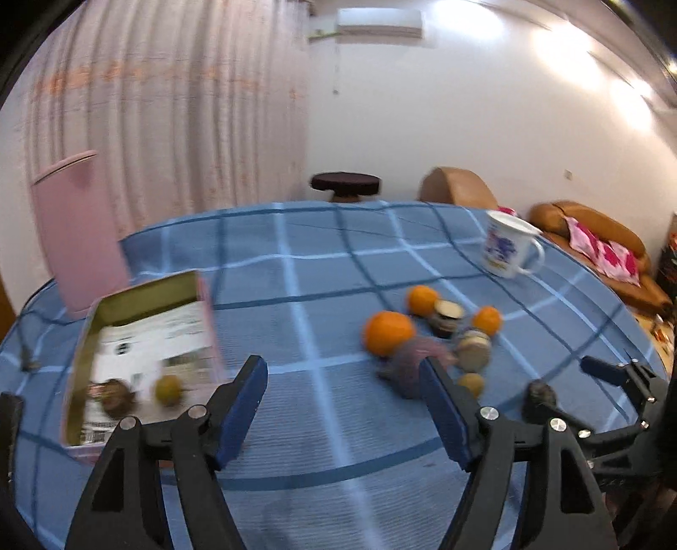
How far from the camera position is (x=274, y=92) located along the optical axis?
5.205ft

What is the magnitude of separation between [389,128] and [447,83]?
79.1 centimetres

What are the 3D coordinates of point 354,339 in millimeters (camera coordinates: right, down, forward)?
(14, 48, 258)

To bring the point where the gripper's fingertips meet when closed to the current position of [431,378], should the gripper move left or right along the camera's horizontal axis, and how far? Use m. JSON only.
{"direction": "right", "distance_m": 0.038}

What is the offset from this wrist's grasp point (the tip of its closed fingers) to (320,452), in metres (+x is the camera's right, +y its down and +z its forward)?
(-0.014, 0.079, 0.027)

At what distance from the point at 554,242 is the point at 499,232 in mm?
2053

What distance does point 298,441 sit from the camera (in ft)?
0.54

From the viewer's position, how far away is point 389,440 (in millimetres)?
168

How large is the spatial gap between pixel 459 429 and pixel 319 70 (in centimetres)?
289.4

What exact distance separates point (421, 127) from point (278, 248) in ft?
7.97

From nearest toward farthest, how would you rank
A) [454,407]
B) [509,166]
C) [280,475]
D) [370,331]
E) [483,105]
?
[454,407] < [280,475] < [370,331] < [483,105] < [509,166]

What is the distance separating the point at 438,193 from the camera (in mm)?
1529

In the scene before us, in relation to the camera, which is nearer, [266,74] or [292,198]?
[266,74]

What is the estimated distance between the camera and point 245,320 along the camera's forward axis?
27.3 cm

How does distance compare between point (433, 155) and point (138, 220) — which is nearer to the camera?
point (138, 220)

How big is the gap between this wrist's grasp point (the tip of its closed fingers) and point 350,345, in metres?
0.12

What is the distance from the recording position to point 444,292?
0.33 m

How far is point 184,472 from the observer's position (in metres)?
0.05

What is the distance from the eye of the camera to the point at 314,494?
130 millimetres

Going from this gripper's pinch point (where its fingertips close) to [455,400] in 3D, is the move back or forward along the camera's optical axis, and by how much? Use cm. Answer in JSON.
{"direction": "back", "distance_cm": 5.0}

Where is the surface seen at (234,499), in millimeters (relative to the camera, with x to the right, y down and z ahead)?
(-70, 136, 119)

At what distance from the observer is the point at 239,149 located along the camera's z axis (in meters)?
1.43

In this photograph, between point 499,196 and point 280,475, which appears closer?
point 280,475

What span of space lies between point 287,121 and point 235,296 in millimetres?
2221

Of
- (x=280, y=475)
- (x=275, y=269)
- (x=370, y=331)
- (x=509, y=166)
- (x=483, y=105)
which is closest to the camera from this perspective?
(x=280, y=475)

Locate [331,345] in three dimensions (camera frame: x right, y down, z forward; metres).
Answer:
(-0.010, 0.052, 0.249)

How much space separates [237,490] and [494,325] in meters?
0.28
